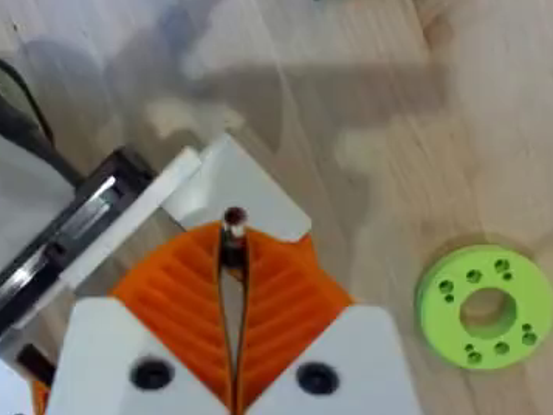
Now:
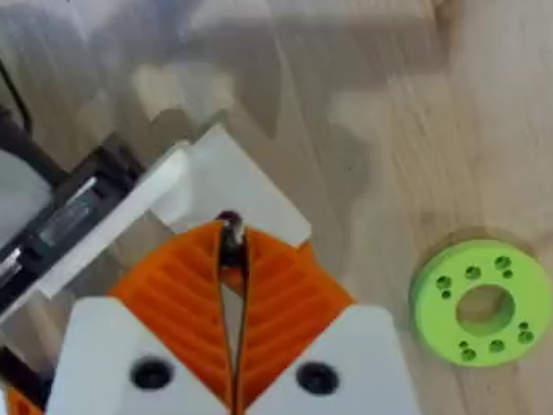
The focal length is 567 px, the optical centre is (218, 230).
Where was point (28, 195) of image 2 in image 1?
[53, 195]
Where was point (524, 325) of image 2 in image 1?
[527, 327]
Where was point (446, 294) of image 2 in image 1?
[449, 298]
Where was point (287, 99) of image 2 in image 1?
[289, 117]
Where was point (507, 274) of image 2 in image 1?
[507, 277]
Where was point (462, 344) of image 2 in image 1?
[468, 347]
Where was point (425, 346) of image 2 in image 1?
[431, 349]
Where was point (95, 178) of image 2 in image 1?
[113, 178]
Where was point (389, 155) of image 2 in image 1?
[388, 167]
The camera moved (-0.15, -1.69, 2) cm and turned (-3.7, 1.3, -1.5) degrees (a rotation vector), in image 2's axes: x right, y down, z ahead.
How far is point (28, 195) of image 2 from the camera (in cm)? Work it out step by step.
In image 1: (53, 195)
Lens distortion: small
Corrected for the turn = (53, 195) rotated by (3.7, -1.3, 1.5) degrees = (39, 153)
Parallax in y = 153 − 195 = -42 px
Pixels from centre = 153 − 230 = -77 px
Depth = (focal length × move down − pixels from centre × move ahead) / parallax = (567 × (-1.69) − (-77) × 2) / (-42) = (-958.23 − (-154)) / (-42) = -804.23 / (-42) = 19.1 cm
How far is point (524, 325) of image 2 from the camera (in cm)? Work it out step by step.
In image 1: (527, 327)
Lens distortion: small
Corrected for the turn = (527, 327) rotated by (3.7, -1.3, 1.5) degrees = (506, 296)
Parallax in y = 296 − 325 = -29 px
Pixels from centre = 296 − 230 = 66 px
Depth = (focal length × move down − pixels from centre × move ahead) / parallax = (567 × (-1.69) − 66 × 2) / (-29) = (-958.23 − 132) / (-29) = -1090.23 / (-29) = 37.6 cm
